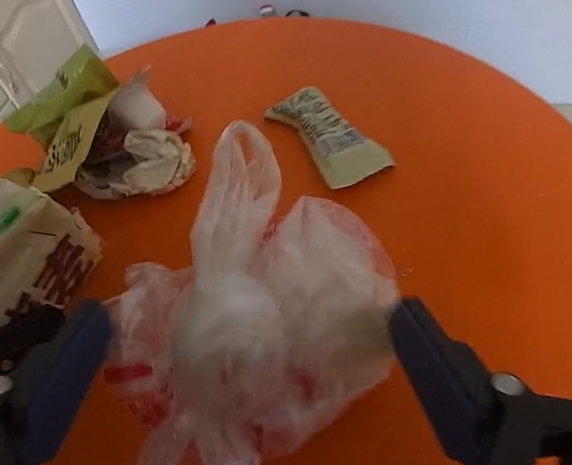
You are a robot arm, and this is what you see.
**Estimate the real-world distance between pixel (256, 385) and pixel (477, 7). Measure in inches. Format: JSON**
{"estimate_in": 46.7}

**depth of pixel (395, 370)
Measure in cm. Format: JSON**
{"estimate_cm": 13.6}

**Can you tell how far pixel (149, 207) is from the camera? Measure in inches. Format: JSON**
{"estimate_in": 8.2}

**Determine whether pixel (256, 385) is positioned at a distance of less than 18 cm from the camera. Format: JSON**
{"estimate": true}

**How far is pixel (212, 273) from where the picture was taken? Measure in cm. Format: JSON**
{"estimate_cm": 11.2}

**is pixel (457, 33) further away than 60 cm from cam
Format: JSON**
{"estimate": true}

